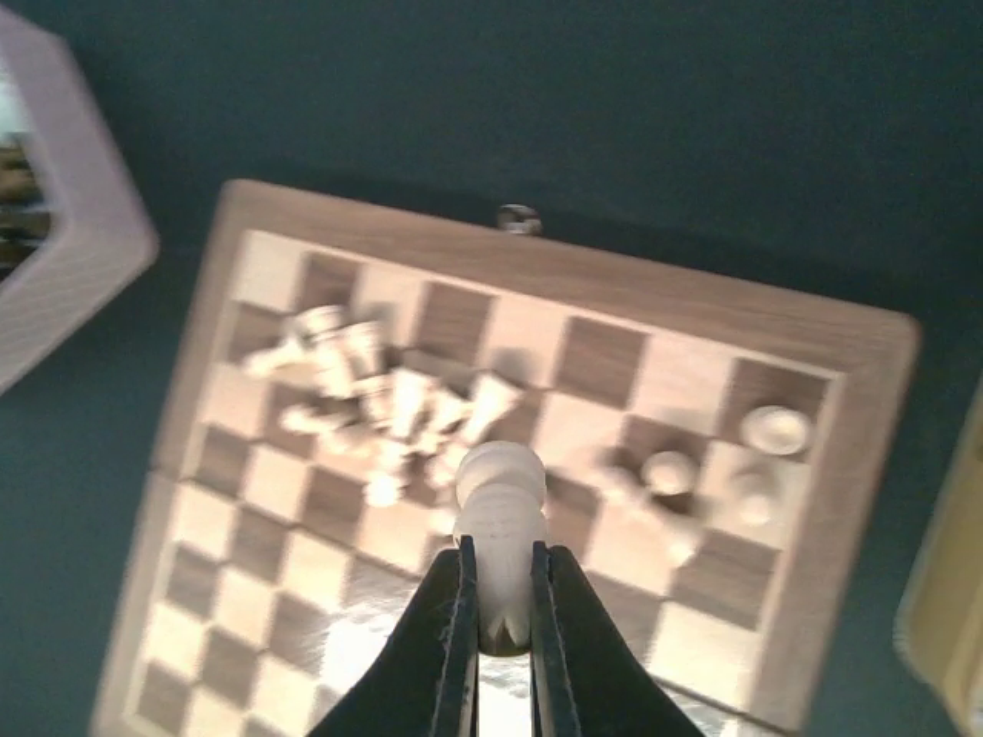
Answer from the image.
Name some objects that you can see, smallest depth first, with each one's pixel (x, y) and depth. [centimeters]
beige container: [939, 630], 18.2 cm
wooden chessboard: [263, 584], 26.6 cm
white plastic bin: [102, 237], 30.0 cm

